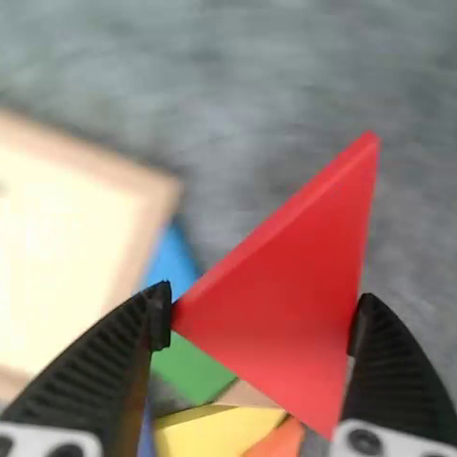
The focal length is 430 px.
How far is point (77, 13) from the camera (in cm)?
14.4
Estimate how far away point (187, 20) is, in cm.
14.4
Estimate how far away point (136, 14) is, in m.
0.144
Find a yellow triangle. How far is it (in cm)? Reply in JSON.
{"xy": [220, 430], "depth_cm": 19.5}
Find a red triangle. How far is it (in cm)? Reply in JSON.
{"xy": [270, 311], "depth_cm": 11.5}
